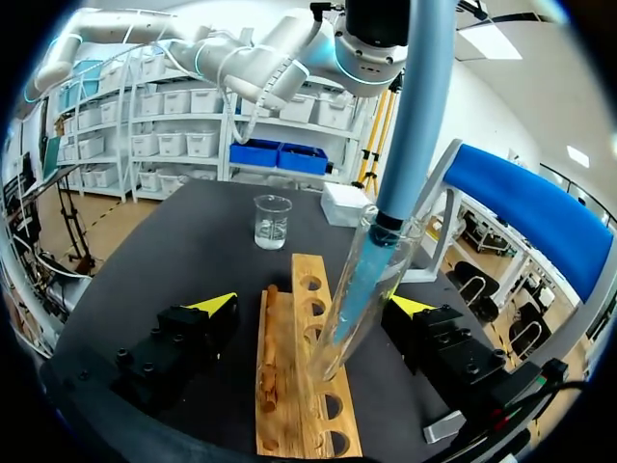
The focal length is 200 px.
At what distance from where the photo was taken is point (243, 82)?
0.22 metres

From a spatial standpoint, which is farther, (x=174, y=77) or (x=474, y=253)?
(x=474, y=253)

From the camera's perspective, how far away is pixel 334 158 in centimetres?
221.9

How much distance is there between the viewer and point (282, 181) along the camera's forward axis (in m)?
2.07

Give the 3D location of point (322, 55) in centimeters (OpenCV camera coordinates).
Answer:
(1.4, -24.2, 21.5)

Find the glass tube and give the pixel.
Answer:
[365, 290]

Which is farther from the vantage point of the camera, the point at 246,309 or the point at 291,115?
the point at 291,115

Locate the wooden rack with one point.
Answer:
(290,416)

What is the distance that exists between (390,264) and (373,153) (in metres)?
1.97

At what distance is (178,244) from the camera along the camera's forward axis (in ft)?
1.02

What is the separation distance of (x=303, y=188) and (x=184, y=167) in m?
1.33

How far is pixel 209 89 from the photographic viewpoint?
1292mm

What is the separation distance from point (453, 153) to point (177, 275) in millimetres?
449

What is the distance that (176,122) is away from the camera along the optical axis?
1.68 meters

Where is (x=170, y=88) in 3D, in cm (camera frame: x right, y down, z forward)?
(-161.4, -155.2, 147.0)

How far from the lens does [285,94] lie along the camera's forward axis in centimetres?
24.5

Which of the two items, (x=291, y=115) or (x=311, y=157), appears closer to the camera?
(x=291, y=115)

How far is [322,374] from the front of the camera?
0.347ft

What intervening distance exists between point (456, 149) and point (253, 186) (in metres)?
0.56
